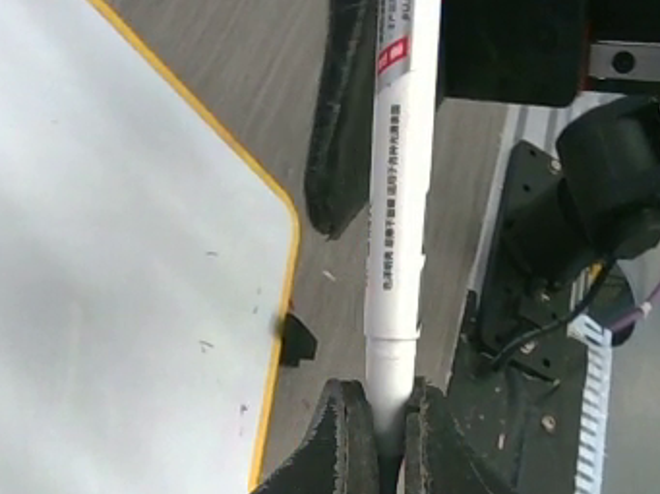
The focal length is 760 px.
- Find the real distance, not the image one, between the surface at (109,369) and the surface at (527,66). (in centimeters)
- 20.3 cm.
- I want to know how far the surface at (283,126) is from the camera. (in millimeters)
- 518 mm.
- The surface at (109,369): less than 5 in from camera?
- Nope.
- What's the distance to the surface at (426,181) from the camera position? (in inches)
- 5.0 in.
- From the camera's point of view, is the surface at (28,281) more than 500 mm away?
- Nope.
